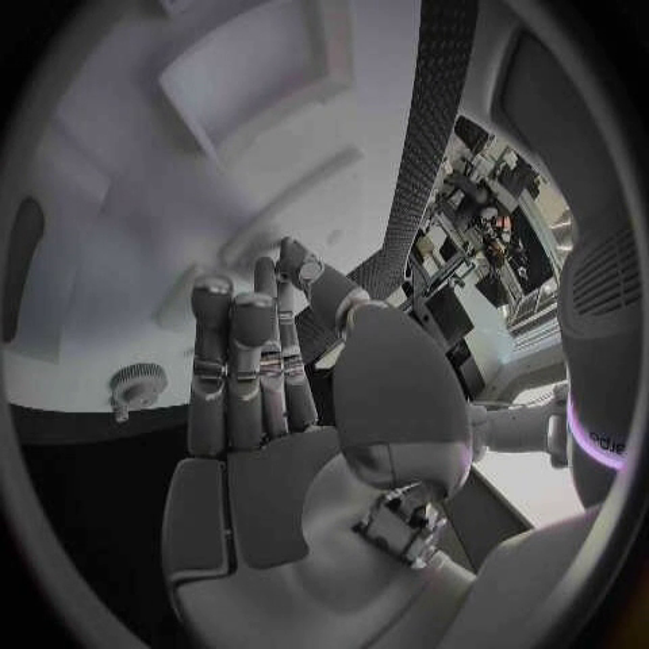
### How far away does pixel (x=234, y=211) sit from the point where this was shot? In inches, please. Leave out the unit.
3.5

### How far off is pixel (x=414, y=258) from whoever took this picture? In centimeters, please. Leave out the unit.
110.2

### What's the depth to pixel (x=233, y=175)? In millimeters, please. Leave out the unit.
74

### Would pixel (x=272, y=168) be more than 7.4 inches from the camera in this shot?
No

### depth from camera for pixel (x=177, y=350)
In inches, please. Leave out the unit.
5.7

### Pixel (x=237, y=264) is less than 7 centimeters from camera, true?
No

